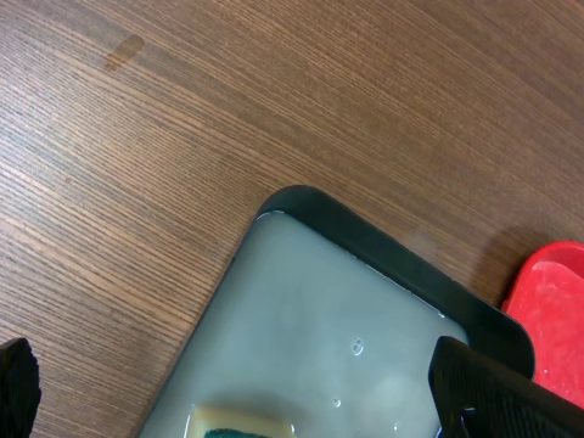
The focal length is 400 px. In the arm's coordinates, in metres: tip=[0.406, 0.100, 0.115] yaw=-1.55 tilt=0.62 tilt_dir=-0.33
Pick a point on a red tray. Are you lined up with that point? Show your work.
Red tray: pixel (565, 302)
Where the gripper would land if lowered straight down: (176, 307)
Error right in the image ≈ 0.281 m
Error up in the image ≈ -0.001 m
Image right, in the arm's axes = (cos(yaw), sin(yaw)) = (cos(-1.55), sin(-1.55)) = (0.021, -1.000)
Image up, in the arm's axes = (-sin(yaw), cos(yaw)) = (1.000, 0.021)
Move = error right · image right + error up · image up = 0.281 · (0.021, -1.000) + (-0.001) · (1.000, 0.021) = (0.005, -0.281) m
Goal = tip + move = (0.406, 0.100) + (0.005, -0.281) = (0.411, -0.181) m
Length of the move = √(0.005² + (-0.281)²) = 0.281 m
Lined up (within 0.02 m)? 0.281 ≥ 0.02, so no
